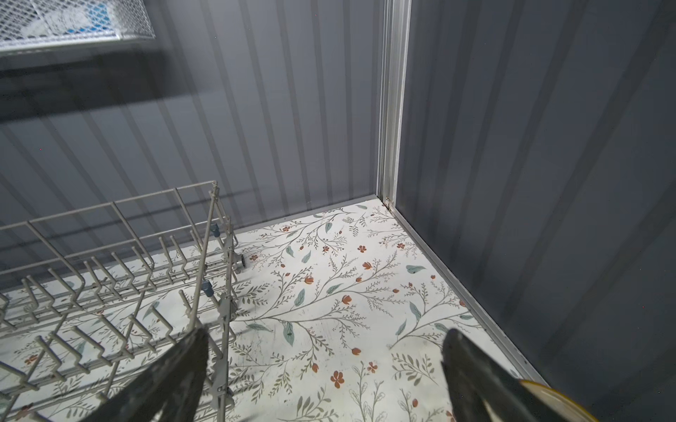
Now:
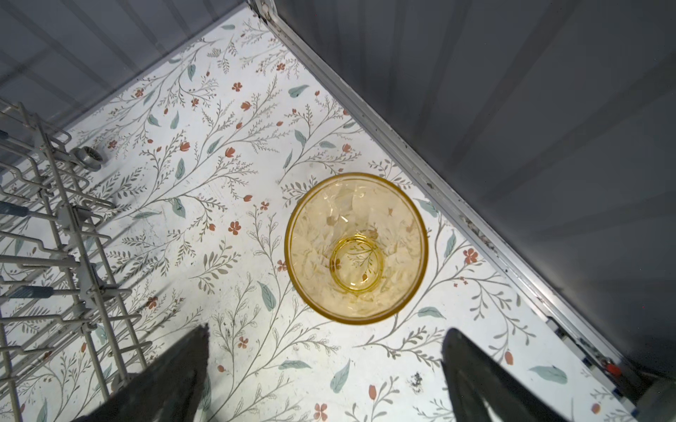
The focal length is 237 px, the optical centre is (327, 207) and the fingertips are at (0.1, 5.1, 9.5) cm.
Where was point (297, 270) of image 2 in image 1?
out of view
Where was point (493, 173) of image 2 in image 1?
out of view
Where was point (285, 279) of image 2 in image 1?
out of view
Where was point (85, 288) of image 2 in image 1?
[218, 384]
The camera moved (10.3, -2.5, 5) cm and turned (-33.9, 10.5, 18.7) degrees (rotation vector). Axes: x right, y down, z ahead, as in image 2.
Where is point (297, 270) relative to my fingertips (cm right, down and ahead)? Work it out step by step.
In image 1: out of view, so can't triangulate
Depth by eye ≈ 14.4 cm
Right of the camera ≈ -1.8 cm
Down from the camera ≈ 3.6 cm
Offset = (right, down, depth) − fingertips = (-1.8, 3.6, 14.4) − (0.1, 5.1, 9.5) = (-1.9, -1.5, 4.9) cm
Would closing now pinch that exact spot? no
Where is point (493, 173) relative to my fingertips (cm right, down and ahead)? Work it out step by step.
In image 1: out of view, so can't triangulate
Depth by eye ≈ 24.1 cm
Right of the camera ≈ 16.9 cm
Down from the camera ≈ -3.2 cm
Offset = (right, down, depth) − fingertips = (16.9, -3.2, 24.1) − (0.1, 5.1, 9.5) = (16.8, -8.3, 14.6) cm
Would closing now pinch that exact spot? no
